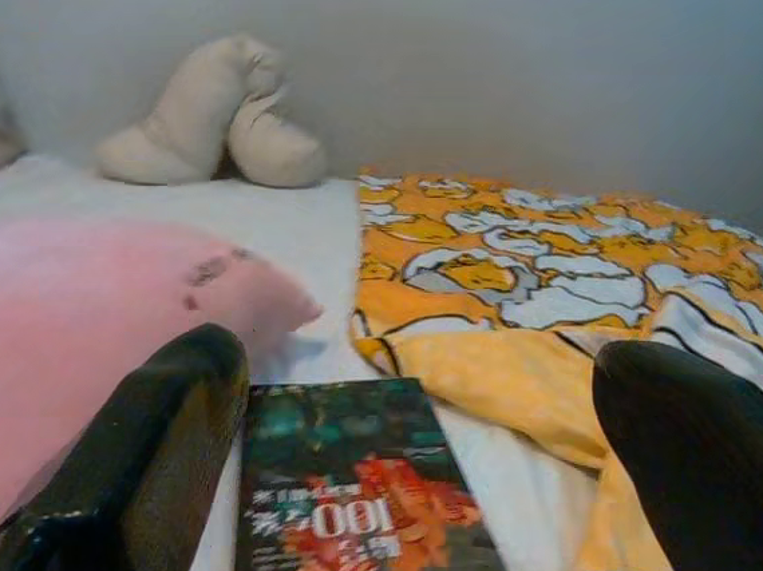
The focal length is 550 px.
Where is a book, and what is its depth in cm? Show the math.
Position in the image: (362, 526)
Edge pixels: (240, 509), (474, 501)
Size in the image = sqrt((474 - 240)**2 + (509 - 501)**2) = 234 px
Physical size ~ 13.9 cm
Depth = focal length * physical size / size in the image = 550 * 13.9 / 234 = 32.7 cm
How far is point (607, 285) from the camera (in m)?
0.729
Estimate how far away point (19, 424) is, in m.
0.227
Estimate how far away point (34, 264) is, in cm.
30.6
